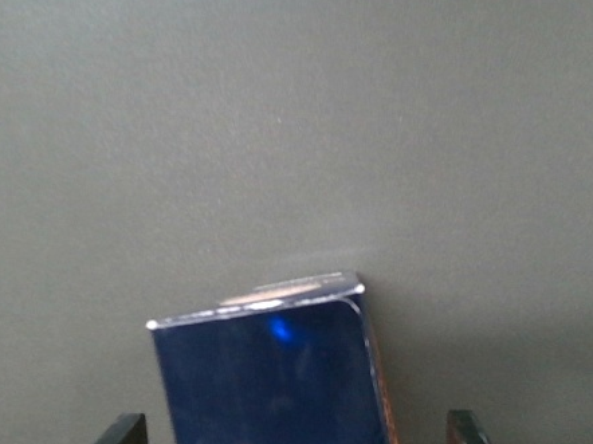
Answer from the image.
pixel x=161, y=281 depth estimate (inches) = 8.9
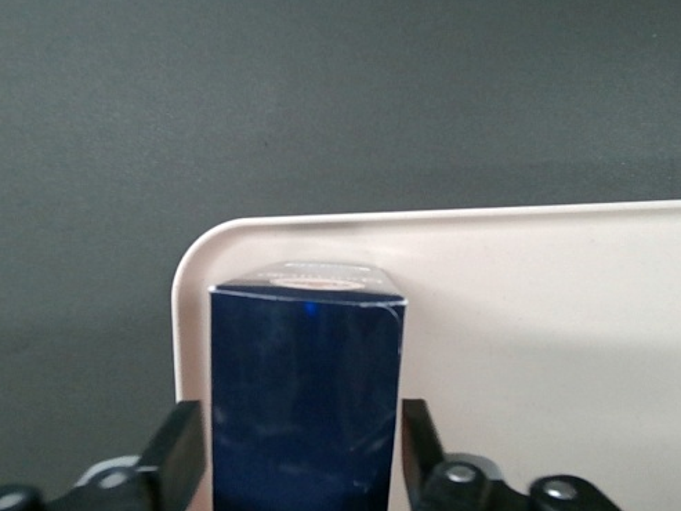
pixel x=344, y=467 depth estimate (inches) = 5.3
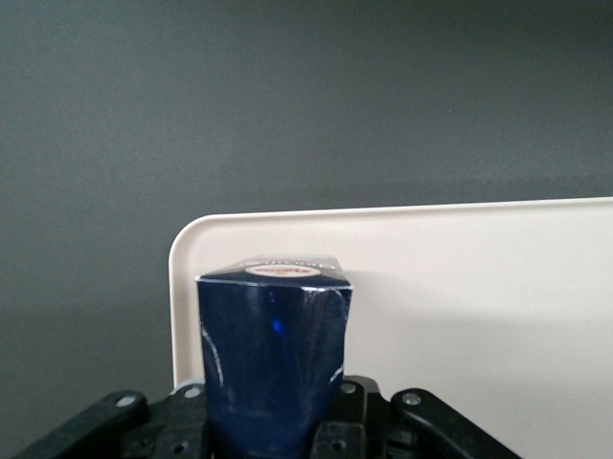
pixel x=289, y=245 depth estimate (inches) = 10.2
